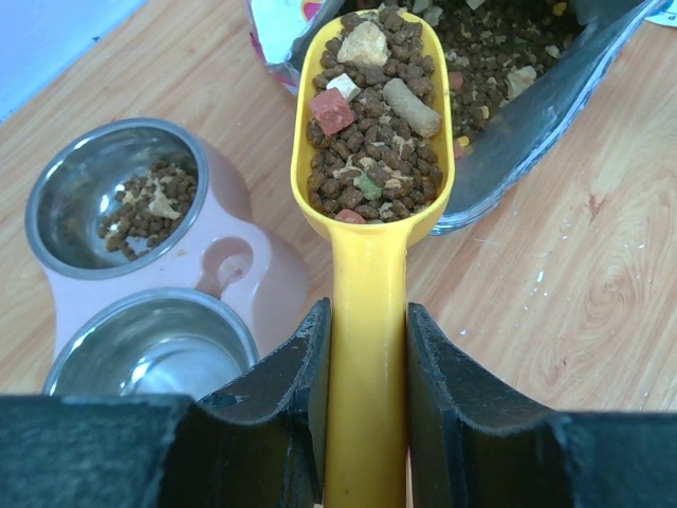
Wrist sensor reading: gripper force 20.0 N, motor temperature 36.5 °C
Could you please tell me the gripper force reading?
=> 20.0 N
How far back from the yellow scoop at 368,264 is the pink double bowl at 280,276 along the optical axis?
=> Along the depth axis, the pink double bowl at 280,276 lies beyond the yellow scoop at 368,264 by 17.3 centimetres.
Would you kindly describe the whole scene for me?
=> A gripper is holding a yellow scoop filled with brown pellets and a few larger colourful chunks. Behind it is an open bag containing more of the same mix. To the left is a pale pink double feeder with two metal bowls, one holding a little of the mix and the other empty.
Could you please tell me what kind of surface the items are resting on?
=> A light wood-look surface.
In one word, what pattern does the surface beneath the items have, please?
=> Woodgrain
